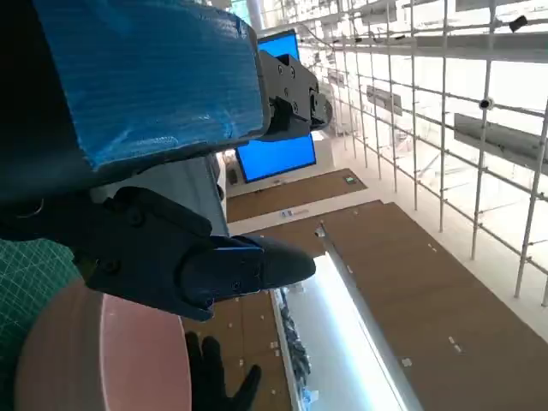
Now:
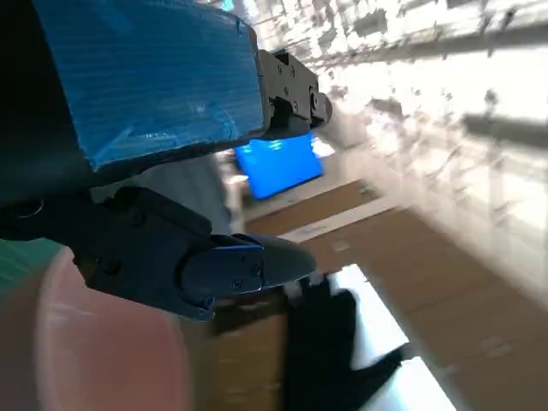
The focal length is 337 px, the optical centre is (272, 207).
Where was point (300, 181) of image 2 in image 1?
[293, 167]
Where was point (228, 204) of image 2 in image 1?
[218, 183]
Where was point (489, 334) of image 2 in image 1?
[455, 331]
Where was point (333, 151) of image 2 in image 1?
[325, 136]
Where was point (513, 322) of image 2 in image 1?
[478, 321]
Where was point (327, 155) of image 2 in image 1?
[319, 140]
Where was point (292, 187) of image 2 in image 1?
[284, 172]
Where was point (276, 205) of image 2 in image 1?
[263, 185]
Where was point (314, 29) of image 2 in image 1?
[320, 8]
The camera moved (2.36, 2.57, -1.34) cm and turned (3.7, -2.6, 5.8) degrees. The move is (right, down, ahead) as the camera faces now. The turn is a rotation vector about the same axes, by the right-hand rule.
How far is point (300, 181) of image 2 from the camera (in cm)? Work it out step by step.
Same point in image 1: (293, 167)
Lens distortion: small
With the camera's turn undone = (293, 167) rotated by (-3.7, 2.6, -5.8) degrees = (305, 186)
Parallax in x = 305 − 300 = 5 px, too small to triangulate
Depth by eye ≈ 155.1 cm
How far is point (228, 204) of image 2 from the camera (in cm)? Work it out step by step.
Same point in image 1: (218, 183)
Lens distortion: small
With the camera's turn undone = (218, 183) rotated by (-3.7, 2.6, -5.8) degrees = (233, 210)
Parallax in y = 210 − 204 = 6 px, too small to triangulate
Depth by eye ≈ 141.9 cm
